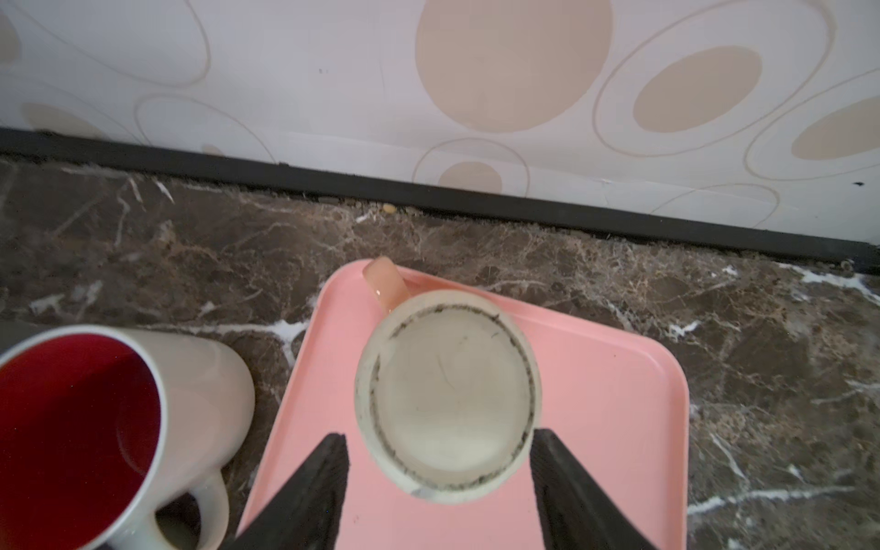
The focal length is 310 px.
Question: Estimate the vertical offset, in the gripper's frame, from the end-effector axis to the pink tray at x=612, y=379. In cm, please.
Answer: 8.0 cm down

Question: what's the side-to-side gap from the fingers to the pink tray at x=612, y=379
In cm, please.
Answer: 12.9 cm right

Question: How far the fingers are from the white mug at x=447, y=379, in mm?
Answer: Roughly 34 mm

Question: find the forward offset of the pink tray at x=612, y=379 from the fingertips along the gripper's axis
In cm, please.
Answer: Roughly 10.6 cm

